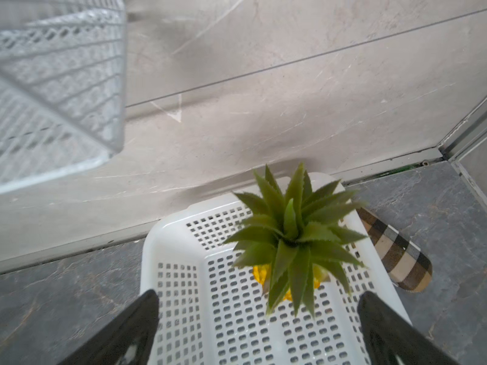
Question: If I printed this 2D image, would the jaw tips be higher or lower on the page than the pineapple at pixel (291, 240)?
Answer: The jaw tips are lower in the 2D image.

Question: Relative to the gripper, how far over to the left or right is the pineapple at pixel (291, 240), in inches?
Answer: Probably 0.8 inches right.

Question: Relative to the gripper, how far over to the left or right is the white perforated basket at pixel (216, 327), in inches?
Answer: Probably 2.7 inches left.

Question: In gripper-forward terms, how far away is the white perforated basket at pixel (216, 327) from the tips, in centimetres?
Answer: 11.6 centimetres from the fingertips.

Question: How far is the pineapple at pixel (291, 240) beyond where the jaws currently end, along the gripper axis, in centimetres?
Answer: 5.2 centimetres.

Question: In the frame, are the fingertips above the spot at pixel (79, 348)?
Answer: Yes.

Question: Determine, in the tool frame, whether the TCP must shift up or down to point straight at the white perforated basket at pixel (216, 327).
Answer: Shift down.

